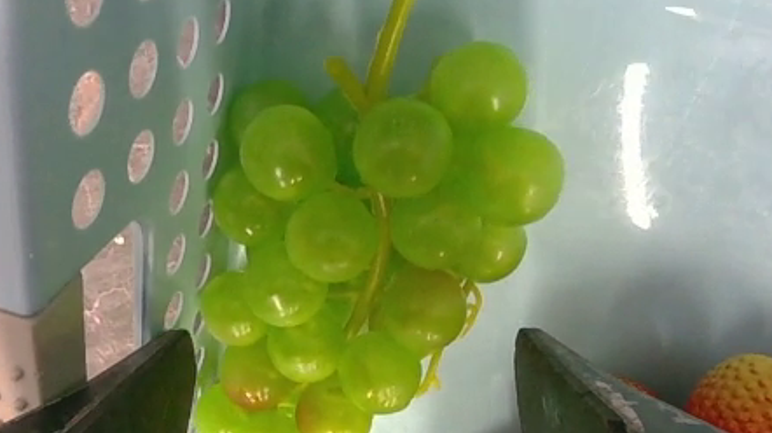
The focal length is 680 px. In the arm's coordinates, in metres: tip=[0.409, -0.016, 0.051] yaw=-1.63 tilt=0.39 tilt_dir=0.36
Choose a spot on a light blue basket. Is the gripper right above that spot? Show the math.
Light blue basket: at (722, 107)
Spot straight below the gripper: (350, 338)
Offset right in the image ≈ 0.074 m
Offset up in the image ≈ 0.046 m
Image right, in the arm's axes = (cos(yaw), sin(yaw)) = (cos(-1.63), sin(-1.63)) = (-0.059, -0.998)
Image up, in the arm's axes = (-sin(yaw), cos(yaw)) = (0.998, -0.059)
Move = offset right × image right + offset up × image up = 0.074 × (-0.059, -0.998) + 0.046 × (0.998, -0.059) = (0.042, -0.077) m
Target = tip + move = (0.409, -0.016) + (0.042, -0.077) = (0.451, -0.093) m
Distance to move = √(0.042² + (-0.077)²) = 0.088 m
Lined up (within 0.02 m)? 0.088 ≥ 0.02, so no
